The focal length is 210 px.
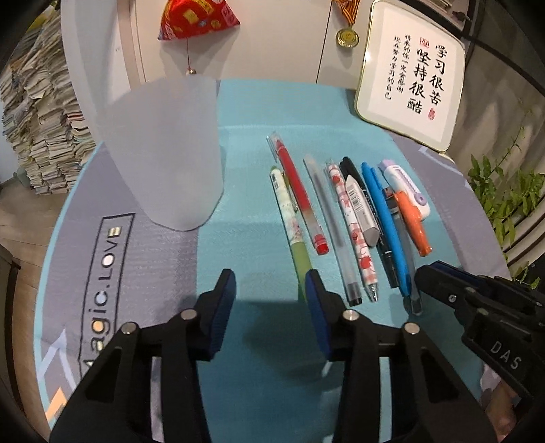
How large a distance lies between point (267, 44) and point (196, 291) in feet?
1.93

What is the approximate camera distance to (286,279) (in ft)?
0.45

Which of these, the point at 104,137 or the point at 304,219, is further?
the point at 304,219

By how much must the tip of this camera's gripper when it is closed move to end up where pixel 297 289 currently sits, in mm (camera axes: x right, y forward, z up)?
(16, 3, -10)

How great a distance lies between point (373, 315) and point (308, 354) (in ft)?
0.17

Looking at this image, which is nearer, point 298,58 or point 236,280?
point 236,280

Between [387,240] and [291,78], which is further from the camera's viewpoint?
[291,78]

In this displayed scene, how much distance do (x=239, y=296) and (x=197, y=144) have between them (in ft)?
0.31

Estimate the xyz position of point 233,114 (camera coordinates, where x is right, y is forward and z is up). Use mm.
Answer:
(-53, 246, 142)

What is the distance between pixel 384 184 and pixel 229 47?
52.7 cm

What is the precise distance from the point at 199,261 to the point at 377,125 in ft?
1.02

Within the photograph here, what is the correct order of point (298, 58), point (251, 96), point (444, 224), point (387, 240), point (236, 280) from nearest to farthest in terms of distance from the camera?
point (236, 280), point (387, 240), point (444, 224), point (251, 96), point (298, 58)

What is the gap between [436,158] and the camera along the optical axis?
253mm

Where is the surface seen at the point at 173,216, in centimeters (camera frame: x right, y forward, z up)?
(-7.0, 13.4, 0.4)

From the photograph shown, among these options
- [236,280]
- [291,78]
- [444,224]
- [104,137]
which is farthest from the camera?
[291,78]

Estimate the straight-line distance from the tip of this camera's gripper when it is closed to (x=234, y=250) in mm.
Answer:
35

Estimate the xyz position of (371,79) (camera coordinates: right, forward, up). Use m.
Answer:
(0.147, 0.236, 0.215)

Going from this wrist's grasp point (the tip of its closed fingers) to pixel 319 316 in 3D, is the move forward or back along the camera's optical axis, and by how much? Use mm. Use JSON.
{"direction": "back", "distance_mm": 48}

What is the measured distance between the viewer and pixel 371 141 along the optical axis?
9.57 inches

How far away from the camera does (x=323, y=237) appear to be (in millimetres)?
152

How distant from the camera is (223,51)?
0.41 metres

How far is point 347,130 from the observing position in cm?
25.0

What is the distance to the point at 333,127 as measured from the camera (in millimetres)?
249

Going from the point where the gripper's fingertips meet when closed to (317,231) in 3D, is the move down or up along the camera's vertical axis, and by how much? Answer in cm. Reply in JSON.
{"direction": "up", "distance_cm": 2.8}

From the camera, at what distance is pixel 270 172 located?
0.610ft

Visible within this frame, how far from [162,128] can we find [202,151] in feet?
0.11

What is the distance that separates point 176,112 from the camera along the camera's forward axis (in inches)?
3.33
